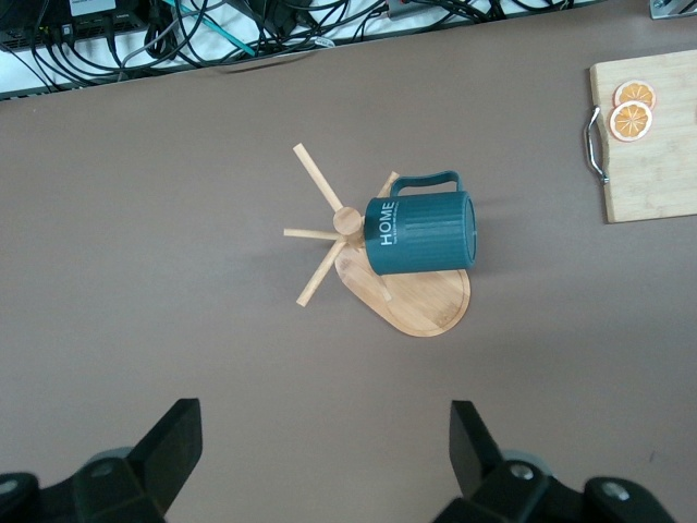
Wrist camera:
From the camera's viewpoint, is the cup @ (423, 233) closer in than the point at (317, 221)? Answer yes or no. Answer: Yes
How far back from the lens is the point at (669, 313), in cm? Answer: ~62 cm
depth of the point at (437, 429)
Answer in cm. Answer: ~64 cm
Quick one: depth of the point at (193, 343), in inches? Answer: ~26 in
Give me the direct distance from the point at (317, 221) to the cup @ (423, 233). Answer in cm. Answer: ~29 cm
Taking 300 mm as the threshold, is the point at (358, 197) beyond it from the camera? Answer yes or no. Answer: Yes
